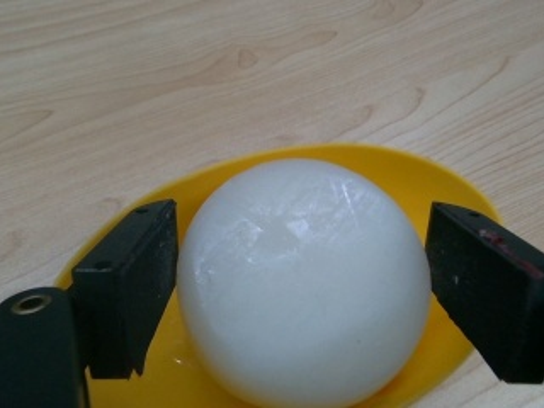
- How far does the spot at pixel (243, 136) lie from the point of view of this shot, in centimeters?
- It's about 18.3 centimeters away.
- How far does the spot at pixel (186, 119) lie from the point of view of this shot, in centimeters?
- It's about 18.5 centimeters away.
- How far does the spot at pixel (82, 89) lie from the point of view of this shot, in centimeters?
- It's about 19.0 centimeters away.
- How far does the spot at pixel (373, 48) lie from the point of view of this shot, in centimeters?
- It's about 21.8 centimeters away.
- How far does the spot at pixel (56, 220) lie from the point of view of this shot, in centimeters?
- It's about 15.7 centimeters away.
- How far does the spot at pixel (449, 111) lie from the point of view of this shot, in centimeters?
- It's about 20.0 centimeters away.
